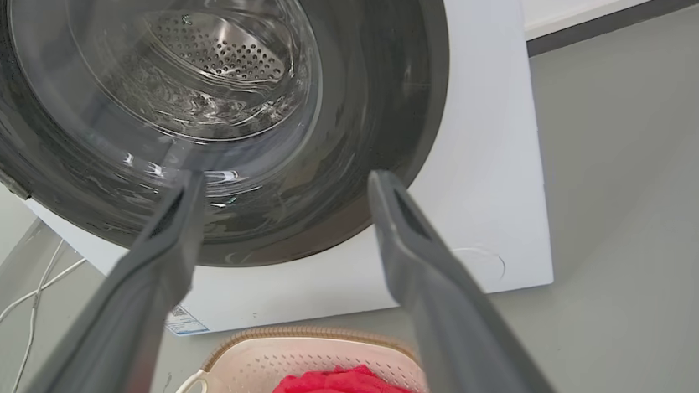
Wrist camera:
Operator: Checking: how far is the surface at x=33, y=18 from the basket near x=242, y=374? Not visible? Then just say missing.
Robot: The direct distance between the surface at x=33, y=18 and the basket near x=242, y=374 works out to 503 mm.
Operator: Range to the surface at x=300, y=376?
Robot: Seen from the camera, the surface at x=300, y=376 lies at a depth of 551 mm.
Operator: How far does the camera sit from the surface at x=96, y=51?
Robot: The surface at x=96, y=51 lies at roughly 385 mm from the camera.
